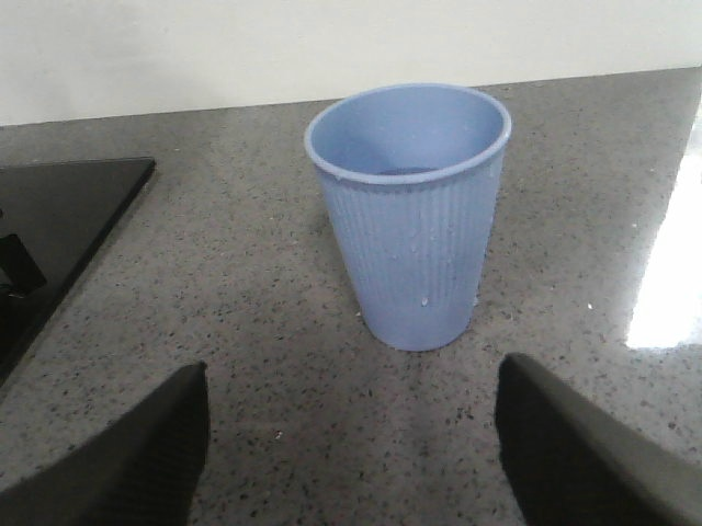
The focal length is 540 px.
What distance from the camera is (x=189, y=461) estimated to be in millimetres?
99

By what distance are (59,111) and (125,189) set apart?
0.198 metres

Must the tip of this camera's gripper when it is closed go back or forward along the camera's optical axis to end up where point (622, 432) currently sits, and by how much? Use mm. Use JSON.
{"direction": "back", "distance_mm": 35}

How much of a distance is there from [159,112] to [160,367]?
0.335 metres

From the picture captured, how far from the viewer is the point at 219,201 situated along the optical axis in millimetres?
397

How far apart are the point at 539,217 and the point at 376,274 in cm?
15.3

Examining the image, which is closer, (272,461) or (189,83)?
(272,461)

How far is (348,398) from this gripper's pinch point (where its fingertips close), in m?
0.135

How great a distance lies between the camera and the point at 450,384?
0.807ft

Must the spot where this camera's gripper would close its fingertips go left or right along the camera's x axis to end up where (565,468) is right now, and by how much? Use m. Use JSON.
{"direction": "right", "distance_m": 0.032}

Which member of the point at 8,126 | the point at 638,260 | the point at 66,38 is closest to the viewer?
the point at 638,260

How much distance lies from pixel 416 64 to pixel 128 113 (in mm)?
285

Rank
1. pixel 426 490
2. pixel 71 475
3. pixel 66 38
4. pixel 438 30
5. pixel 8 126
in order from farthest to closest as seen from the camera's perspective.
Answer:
pixel 8 126 > pixel 66 38 > pixel 438 30 > pixel 426 490 > pixel 71 475

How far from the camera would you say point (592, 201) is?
0.341m

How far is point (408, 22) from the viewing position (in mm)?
453

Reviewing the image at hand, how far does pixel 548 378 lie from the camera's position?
0.100 metres

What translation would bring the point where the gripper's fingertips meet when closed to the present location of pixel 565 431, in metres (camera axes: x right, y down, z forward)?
(0.032, -0.004, -0.034)

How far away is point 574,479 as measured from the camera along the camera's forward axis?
0.081 meters

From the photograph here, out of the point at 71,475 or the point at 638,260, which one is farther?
the point at 638,260

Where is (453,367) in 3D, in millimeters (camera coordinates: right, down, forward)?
(46, 55, 253)

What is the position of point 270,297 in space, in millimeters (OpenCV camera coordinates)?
(-49, 26, 307)

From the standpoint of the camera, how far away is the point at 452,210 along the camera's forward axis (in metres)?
0.199

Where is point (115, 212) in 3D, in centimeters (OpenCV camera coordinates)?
(-17.2, -2.9, 38.8)

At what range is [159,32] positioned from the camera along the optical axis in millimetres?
479

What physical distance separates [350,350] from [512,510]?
0.336ft

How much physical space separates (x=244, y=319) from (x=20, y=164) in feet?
1.051

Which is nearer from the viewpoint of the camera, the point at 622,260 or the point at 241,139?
the point at 622,260
